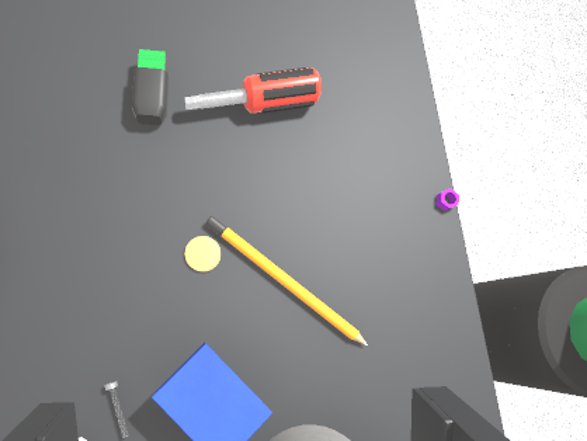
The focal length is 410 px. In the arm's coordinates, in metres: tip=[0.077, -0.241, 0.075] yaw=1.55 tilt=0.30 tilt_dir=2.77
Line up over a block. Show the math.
Block: at (212, 405)
Spot straight below the gripper: (224, 382)
Offset right in the picture ~ -0.008 m
Offset up in the picture ~ -0.012 m
Picture right, in the arm's axes = (cos(yaw), sin(yaw)) = (cos(1.55), sin(1.55)) = (0.021, 1.000)
Picture up, in the arm's axes = (-sin(yaw), cos(yaw)) = (-1.000, 0.021)
Move = offset right * picture right + offset up * picture up = -0.008 * (0.021, 1.000) + (-0.012) * (-1.000, 0.021) = (0.012, -0.008) m
Goal = tip + move = (0.077, -0.241) + (0.012, -0.008) = (0.089, -0.249) m
Distance to move = sqrt(0.012**2 + (-0.008)**2) = 0.014 m
Lined up already (within 0.02 m)? 0.014 < 0.02, so yes
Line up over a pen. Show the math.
Pen: at (284, 280)
Spot straight below the gripper: (224, 382)
Offset right in the picture ~ 0.043 m
Offset up in the picture ~ 0.060 m
Picture right, in the arm's axes = (cos(yaw), sin(yaw)) = (cos(1.55), sin(1.55)) = (0.021, 1.000)
Picture up, in the arm's axes = (-sin(yaw), cos(yaw)) = (-1.000, 0.021)
Move = offset right * picture right + offset up * picture up = 0.043 * (0.021, 1.000) + 0.060 * (-1.000, 0.021) = (-0.059, 0.044) m
Goal = tip + move = (0.077, -0.241) + (-0.059, 0.044) = (0.018, -0.197) m
Distance to move = sqrt((-0.059)**2 + 0.044**2) = 0.074 m
Lined up already (within 0.02 m)? 0.074 >= 0.02, so no
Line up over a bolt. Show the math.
Bolt: at (117, 407)
Spot straight below the gripper: (224, 382)
Offset right in the picture ~ -0.064 m
Offset up in the picture ~ -0.014 m
Picture right, in the arm's axes = (cos(yaw), sin(yaw)) = (cos(1.55), sin(1.55)) = (0.021, 1.000)
Picture up, in the arm's axes = (-sin(yaw), cos(yaw)) = (-1.000, 0.021)
Move = offset right * picture right + offset up * picture up = -0.064 * (0.021, 1.000) + (-0.014) * (-1.000, 0.021) = (0.013, -0.064) m
Goal = tip + move = (0.077, -0.241) + (0.013, -0.064) = (0.090, -0.305) m
Distance to move = sqrt(0.013**2 + (-0.064)**2) = 0.065 m
Lined up already (within 0.02 m)? 0.065 >= 0.02, so no
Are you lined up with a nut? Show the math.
Nut: at (451, 197)
Spot straight below the gripper: (224, 382)
Offset right in the picture ~ 0.170 m
Offset up in the picture ~ 0.117 m
Picture right, in the arm's axes = (cos(yaw), sin(yaw)) = (cos(1.55), sin(1.55)) = (0.021, 1.000)
Picture up, in the arm's axes = (-sin(yaw), cos(yaw)) = (-1.000, 0.021)
Move = offset right * picture right + offset up * picture up = 0.170 * (0.021, 1.000) + 0.117 * (-1.000, 0.021) = (-0.113, 0.172) m
Goal = tip + move = (0.077, -0.241) + (-0.113, 0.172) = (-0.036, -0.069) m
Distance to move = sqrt((-0.113)**2 + 0.172**2) = 0.206 m
Lined up (within 0.02 m)? 0.206 >= 0.02, so no
